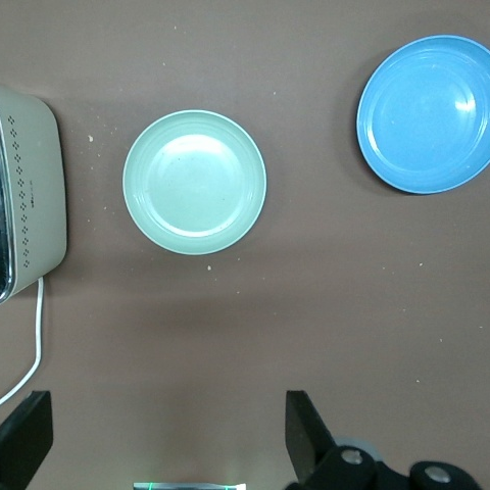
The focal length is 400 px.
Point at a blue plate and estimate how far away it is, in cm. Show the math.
Pixel: (435, 104)
Opposite edges: (383, 62), (486, 165)
Apparent size = √((486 - 383)² + (165 - 62)²) = 146 px
Real size ≈ 19.7 cm
Depth = focal length × real size / apparent size = 400 × 19.7 / 146 = 54.0 cm
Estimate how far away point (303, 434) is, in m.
0.12
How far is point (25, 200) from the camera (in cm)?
43.5
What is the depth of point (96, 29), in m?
0.53
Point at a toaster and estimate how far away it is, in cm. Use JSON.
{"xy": [6, 128], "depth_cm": 40.1}
